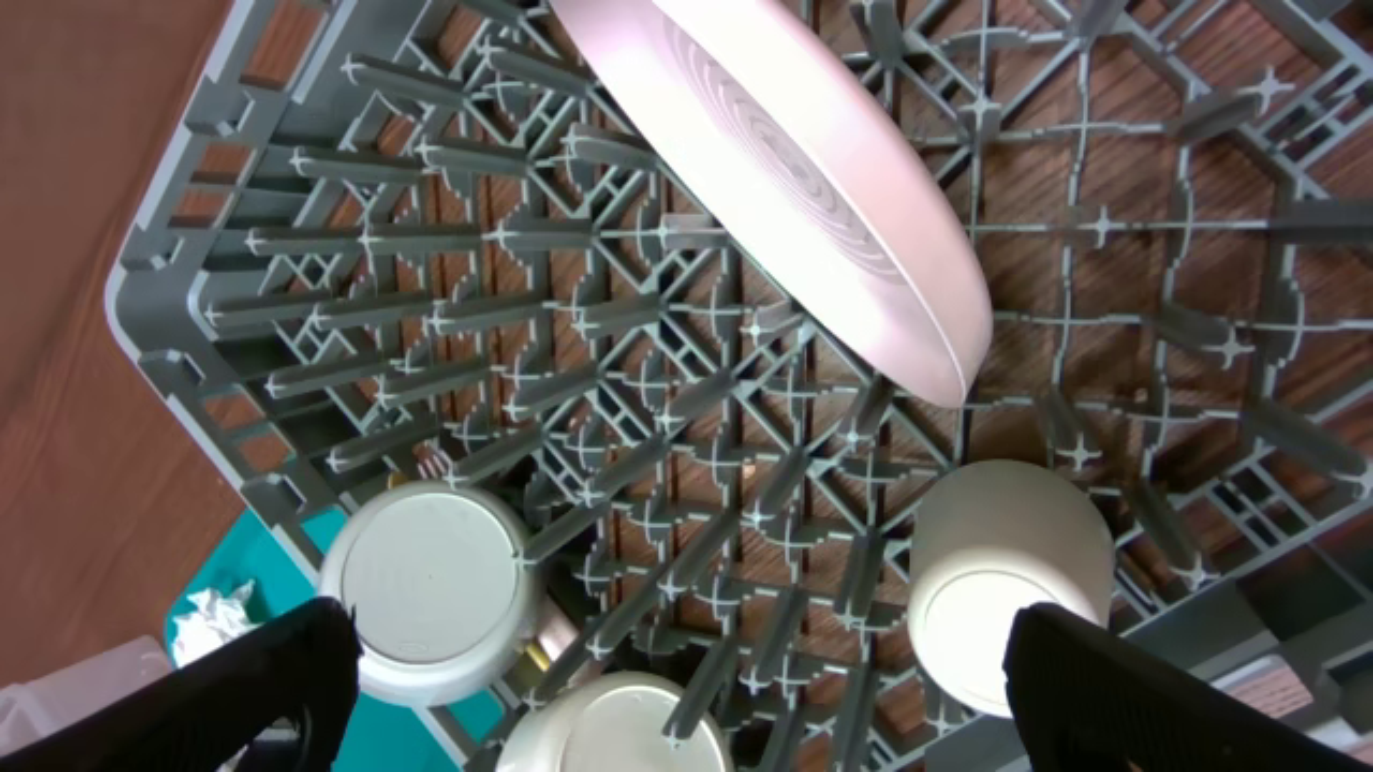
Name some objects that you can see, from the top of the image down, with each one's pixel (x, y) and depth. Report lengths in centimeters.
1. gray plastic dish rack: [436, 241], 36.4 cm
2. white cup: [994, 541], 23.0 cm
3. white cup: [436, 588], 33.6 cm
4. crumpled white tissue: [217, 618], 50.8 cm
5. clear plastic container: [39, 702], 52.1 cm
6. teal cloth: [380, 736], 52.0 cm

